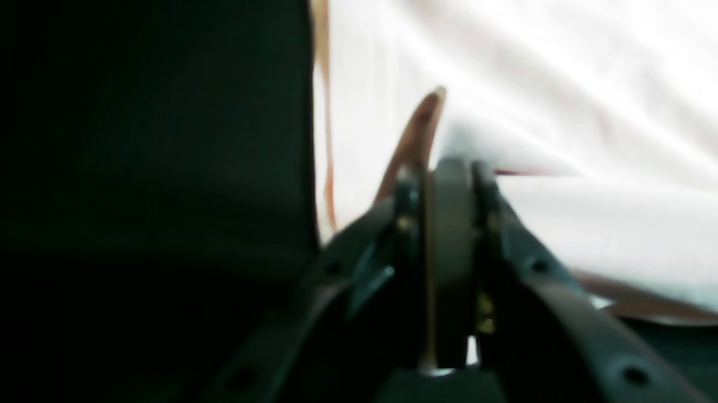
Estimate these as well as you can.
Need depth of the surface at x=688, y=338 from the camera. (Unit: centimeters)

About 17.0 centimeters

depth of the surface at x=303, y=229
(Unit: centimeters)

About 17.3 centimeters

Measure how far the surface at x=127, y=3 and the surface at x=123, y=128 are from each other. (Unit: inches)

About 1.9 inches

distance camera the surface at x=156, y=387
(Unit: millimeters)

About 161 millimeters

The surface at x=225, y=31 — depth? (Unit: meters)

About 0.194 meters

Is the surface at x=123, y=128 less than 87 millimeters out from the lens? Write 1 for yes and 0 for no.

0

